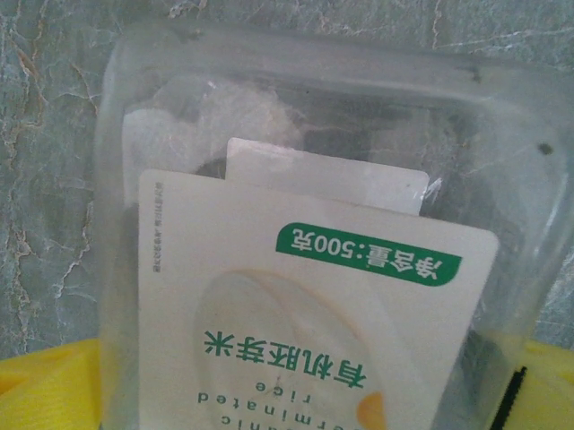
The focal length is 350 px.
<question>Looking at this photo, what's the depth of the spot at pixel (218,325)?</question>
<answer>2.8 in.</answer>
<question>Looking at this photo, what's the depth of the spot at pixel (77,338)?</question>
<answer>5.8 in.</answer>
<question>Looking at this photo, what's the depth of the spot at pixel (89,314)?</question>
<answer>5.6 in.</answer>
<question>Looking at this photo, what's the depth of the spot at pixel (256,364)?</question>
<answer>2.8 in.</answer>
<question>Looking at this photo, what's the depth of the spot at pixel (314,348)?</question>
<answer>2.7 in.</answer>
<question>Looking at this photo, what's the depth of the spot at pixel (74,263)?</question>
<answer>5.4 in.</answer>
